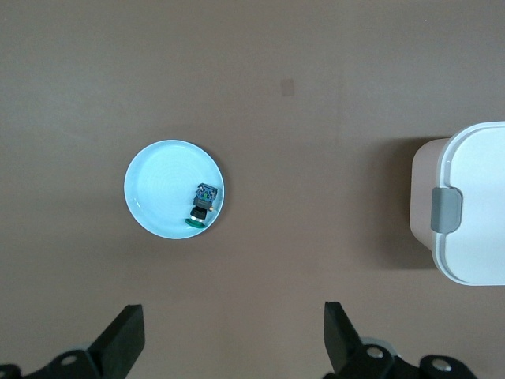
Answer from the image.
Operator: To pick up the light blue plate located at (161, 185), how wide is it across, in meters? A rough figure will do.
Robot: 0.18 meters
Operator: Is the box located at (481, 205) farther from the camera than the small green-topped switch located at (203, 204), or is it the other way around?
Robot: The small green-topped switch
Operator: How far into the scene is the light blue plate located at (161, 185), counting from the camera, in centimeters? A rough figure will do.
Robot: 57 centimeters
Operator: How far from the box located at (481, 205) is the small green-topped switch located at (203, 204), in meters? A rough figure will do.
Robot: 0.43 meters
